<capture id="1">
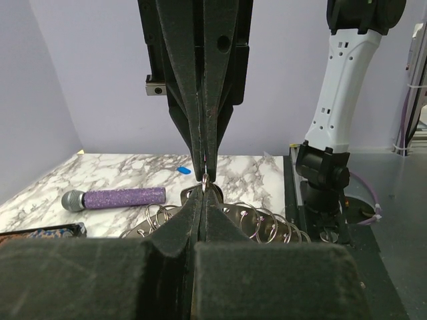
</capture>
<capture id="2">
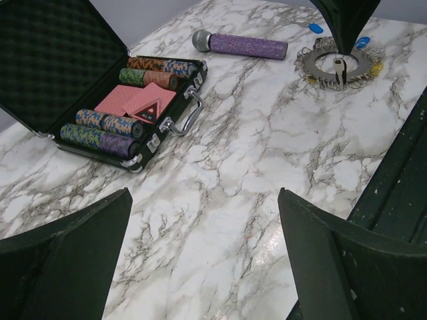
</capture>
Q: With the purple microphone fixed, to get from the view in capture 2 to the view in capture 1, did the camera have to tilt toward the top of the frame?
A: yes
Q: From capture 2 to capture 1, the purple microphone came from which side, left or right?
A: right
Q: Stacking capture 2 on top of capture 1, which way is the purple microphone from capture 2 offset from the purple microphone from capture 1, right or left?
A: right
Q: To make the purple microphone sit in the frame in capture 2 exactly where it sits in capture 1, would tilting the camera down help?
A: no
